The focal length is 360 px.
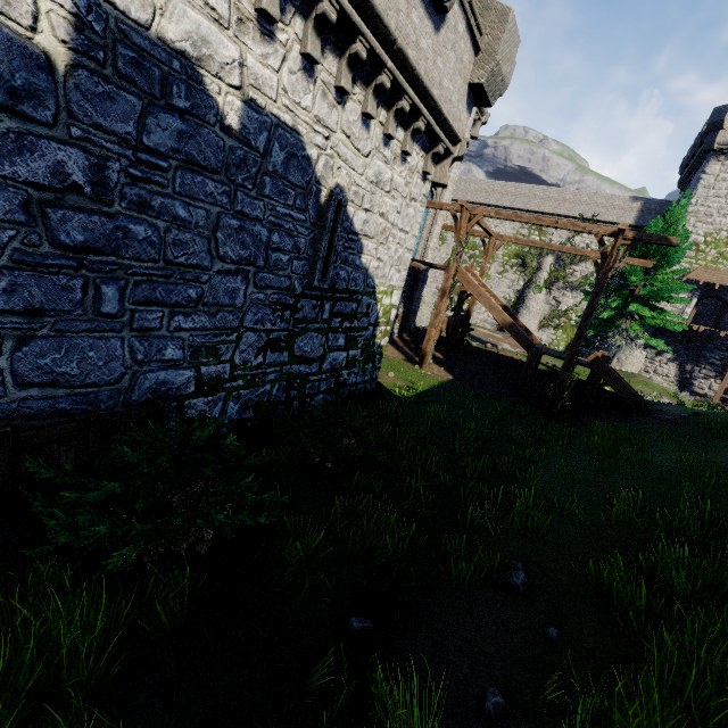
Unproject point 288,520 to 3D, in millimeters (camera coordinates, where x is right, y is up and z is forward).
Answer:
(-1200, -2481, 5773)

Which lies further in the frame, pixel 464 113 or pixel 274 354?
pixel 464 113

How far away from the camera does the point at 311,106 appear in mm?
6730

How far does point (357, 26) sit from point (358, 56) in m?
0.42

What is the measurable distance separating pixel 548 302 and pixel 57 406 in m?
43.5

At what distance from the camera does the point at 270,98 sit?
6.00 m

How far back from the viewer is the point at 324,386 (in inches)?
413

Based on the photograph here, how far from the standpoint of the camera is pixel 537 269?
4025cm

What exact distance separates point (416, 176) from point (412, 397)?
7.28m

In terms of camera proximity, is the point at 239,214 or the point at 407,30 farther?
the point at 407,30

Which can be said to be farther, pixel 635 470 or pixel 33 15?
pixel 635 470

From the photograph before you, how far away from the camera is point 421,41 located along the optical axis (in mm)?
7953

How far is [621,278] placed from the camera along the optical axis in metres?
21.3

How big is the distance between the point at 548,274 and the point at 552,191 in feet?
28.3

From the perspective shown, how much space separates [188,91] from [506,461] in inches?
379

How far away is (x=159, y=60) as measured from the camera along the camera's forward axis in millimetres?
4578

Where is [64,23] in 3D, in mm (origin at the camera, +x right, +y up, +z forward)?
(-3118, 3544, 3787)

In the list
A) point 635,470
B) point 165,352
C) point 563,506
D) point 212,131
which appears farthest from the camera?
point 635,470

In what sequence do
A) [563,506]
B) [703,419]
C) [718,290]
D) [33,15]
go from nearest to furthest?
[33,15]
[563,506]
[703,419]
[718,290]

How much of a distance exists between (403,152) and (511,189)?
37.2 metres

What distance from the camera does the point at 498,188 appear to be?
135 feet

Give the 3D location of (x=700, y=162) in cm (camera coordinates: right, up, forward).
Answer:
(2967, 1782, 3212)

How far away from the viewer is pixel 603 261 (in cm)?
1421
